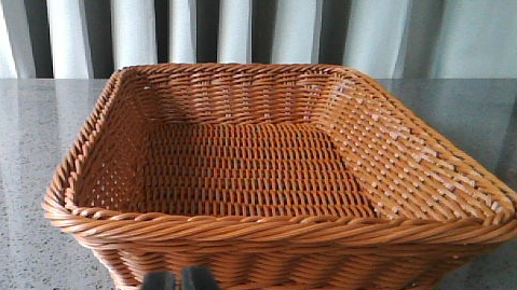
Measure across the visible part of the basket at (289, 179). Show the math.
Actual size ≈ 24.4 cm
Edge pixels: (52, 180), (512, 191)
Size in pixels = √((512 - 52)² + (191 - 180)²) = 460 px
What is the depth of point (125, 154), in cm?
40.8
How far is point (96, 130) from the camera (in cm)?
36.2
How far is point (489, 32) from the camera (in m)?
0.750
